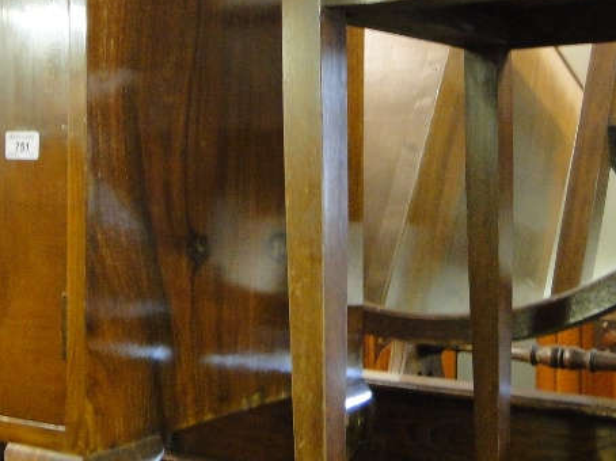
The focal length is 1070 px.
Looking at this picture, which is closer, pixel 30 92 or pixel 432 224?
pixel 30 92

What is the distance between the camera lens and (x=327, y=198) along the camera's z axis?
1.00 m

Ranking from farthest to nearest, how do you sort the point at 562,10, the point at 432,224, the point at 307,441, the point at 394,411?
the point at 432,224
the point at 394,411
the point at 562,10
the point at 307,441

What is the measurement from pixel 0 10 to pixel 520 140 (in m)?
1.64

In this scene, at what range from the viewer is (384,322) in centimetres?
182

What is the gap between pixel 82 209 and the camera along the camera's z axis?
107cm

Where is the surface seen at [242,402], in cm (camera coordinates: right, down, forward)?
(-8, 20, 130)

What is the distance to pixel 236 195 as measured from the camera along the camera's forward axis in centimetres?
127

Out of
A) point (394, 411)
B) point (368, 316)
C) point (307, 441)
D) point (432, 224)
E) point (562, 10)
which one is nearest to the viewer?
point (307, 441)

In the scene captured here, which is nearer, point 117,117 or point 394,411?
point 117,117

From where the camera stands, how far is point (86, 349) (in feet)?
3.54

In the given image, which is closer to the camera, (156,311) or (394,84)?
(156,311)

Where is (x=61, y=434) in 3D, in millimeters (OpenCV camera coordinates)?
(-243, 201, 1097)

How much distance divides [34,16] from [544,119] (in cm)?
178

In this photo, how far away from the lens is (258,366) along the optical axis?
1.32 metres

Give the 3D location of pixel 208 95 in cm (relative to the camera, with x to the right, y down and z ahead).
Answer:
(-11, -15, 122)

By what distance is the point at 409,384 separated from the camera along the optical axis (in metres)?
1.49

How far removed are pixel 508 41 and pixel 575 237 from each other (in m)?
0.85

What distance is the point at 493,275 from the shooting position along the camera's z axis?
1.28 m

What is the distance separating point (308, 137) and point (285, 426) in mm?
742

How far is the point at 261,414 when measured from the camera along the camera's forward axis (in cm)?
165

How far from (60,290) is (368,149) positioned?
4.37 feet

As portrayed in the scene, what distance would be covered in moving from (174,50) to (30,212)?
23 cm
